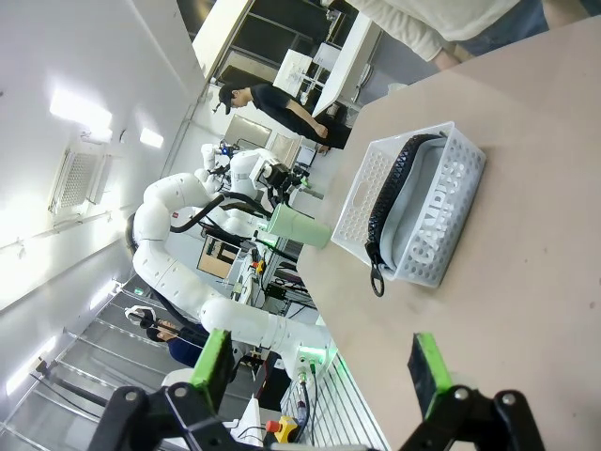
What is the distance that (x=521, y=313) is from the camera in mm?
270

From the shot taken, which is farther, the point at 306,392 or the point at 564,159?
the point at 306,392

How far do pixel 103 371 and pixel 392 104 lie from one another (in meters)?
4.23

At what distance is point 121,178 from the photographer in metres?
3.88

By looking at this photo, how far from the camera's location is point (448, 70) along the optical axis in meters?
0.54

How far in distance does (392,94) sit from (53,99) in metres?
2.50

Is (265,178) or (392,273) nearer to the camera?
(392,273)

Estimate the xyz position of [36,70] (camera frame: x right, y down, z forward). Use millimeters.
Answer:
(-1791, -1089, 1591)

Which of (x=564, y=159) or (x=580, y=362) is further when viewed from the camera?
(x=564, y=159)

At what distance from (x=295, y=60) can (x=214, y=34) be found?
1.41 metres

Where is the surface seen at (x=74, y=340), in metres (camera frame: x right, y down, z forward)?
(-2.909, 1.392, 3.522)

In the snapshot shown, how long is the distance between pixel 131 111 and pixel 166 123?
1.24 metres

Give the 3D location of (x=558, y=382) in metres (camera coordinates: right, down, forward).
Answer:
(0.212, 0.124, 0.201)

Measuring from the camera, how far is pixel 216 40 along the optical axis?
15.806 feet

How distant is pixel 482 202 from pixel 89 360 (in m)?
4.48

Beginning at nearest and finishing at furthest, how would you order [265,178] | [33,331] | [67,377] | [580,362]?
[580,362]
[265,178]
[33,331]
[67,377]

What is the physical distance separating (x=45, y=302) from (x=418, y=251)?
150.75 inches

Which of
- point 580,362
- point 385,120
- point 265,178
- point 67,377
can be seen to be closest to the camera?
point 580,362

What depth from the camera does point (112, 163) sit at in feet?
11.17

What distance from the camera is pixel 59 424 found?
2465 mm

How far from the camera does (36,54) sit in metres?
1.50

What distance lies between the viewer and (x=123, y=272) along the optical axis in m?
5.01

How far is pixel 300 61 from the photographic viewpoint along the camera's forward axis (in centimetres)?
500.2
